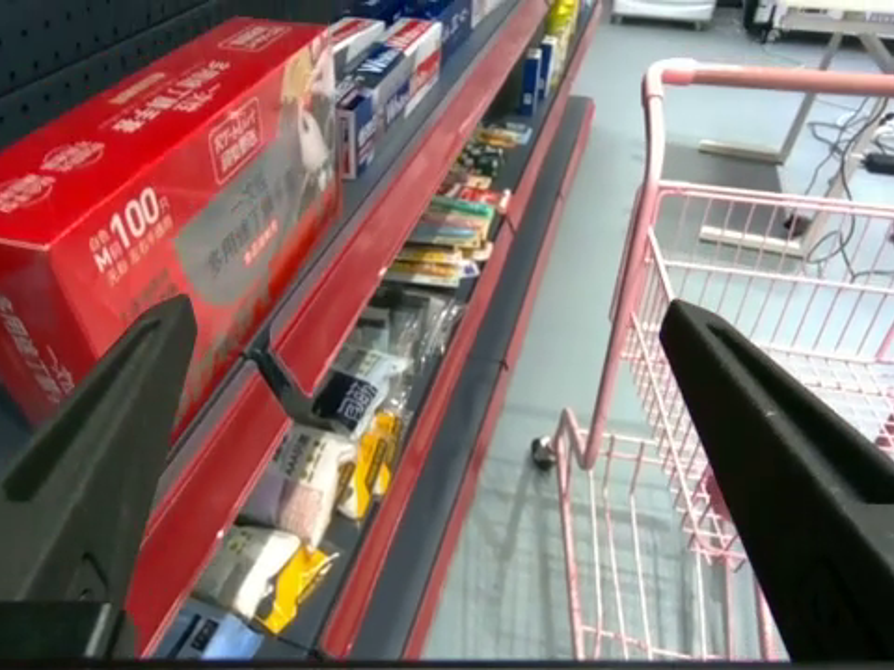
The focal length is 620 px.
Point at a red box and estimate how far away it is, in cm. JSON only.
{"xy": [161, 196], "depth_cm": 23.4}
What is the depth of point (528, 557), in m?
1.191
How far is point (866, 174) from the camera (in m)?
2.165
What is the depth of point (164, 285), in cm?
24.6
